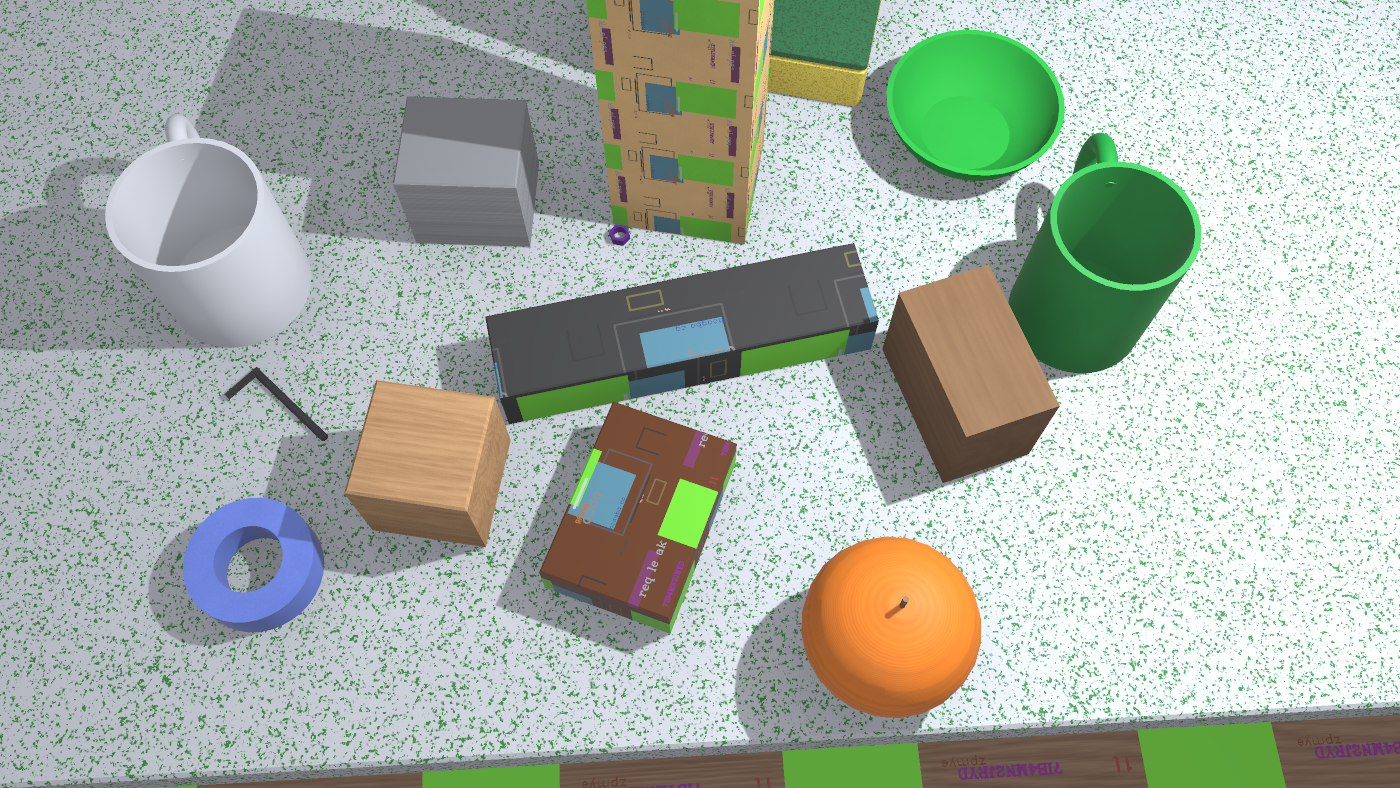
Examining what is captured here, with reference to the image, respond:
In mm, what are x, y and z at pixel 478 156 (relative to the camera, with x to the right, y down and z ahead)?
(-110, -118, 634)

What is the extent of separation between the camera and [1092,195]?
2.026 feet

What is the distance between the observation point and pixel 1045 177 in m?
0.698

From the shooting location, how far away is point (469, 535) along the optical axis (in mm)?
597

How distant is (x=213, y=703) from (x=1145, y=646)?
431mm

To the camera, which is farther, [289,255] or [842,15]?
[842,15]

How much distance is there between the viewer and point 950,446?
1.956 feet

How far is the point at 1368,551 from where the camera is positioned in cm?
61.2

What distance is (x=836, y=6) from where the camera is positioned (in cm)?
69.7

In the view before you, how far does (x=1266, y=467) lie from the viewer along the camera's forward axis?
629 mm

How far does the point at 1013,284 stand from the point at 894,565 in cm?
20.4

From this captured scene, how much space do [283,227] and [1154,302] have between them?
419mm

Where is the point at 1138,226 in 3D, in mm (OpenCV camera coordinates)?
(216, -83, 628)

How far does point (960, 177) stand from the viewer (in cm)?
66.8

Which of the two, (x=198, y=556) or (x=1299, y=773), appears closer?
(x=198, y=556)

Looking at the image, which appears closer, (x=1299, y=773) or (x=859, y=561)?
(x=859, y=561)

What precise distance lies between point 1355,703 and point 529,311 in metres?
0.427
